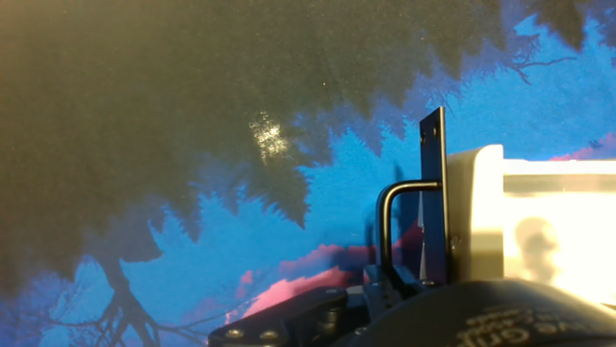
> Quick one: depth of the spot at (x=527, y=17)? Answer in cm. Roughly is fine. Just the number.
38
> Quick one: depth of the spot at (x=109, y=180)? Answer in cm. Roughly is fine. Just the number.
36
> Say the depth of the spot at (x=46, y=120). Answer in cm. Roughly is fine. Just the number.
36
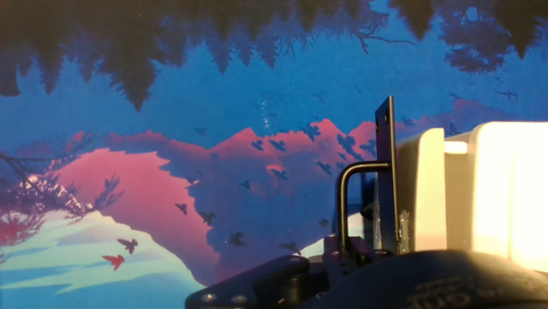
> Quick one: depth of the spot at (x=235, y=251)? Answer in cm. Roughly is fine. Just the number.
37
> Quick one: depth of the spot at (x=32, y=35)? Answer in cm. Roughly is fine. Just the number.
38
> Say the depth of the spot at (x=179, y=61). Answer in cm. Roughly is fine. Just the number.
38
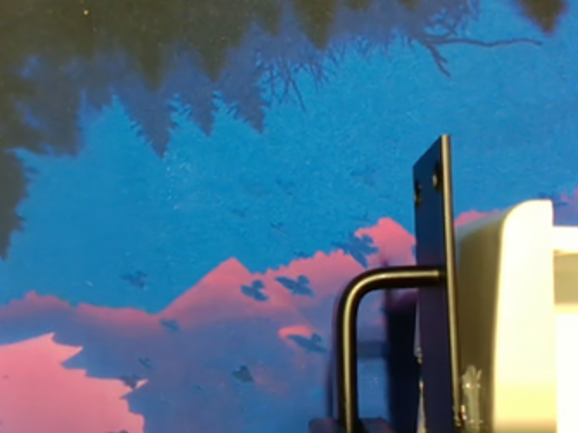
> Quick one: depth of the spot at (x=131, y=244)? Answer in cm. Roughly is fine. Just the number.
37
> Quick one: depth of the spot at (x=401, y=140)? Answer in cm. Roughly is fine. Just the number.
38
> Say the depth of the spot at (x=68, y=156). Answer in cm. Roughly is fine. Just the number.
37
